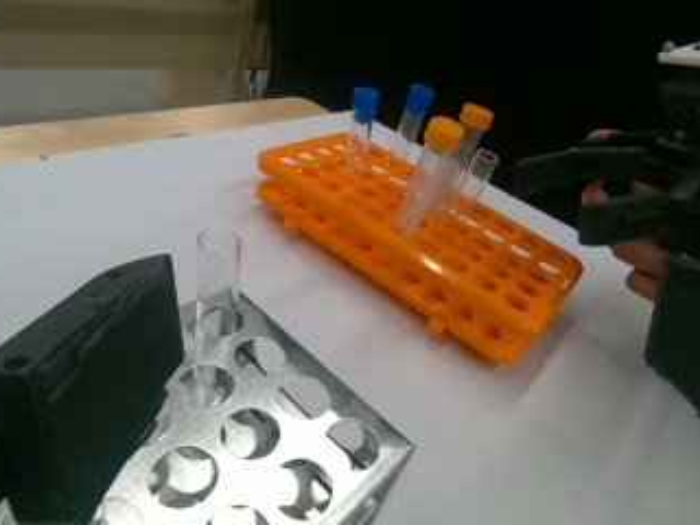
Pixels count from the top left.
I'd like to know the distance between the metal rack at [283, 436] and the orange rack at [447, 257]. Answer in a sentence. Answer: Taking depth into account, the metal rack at [283, 436] and the orange rack at [447, 257] are 19.5 centimeters apart.
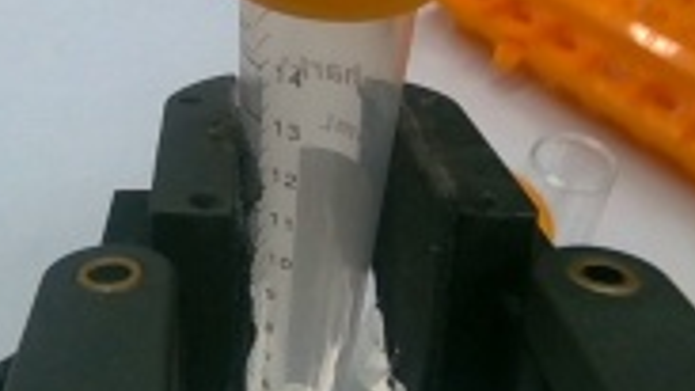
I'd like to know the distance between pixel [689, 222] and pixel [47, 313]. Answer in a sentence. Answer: Taking depth into account, pixel [689, 222] and pixel [47, 313] are 29.2 centimeters apart.
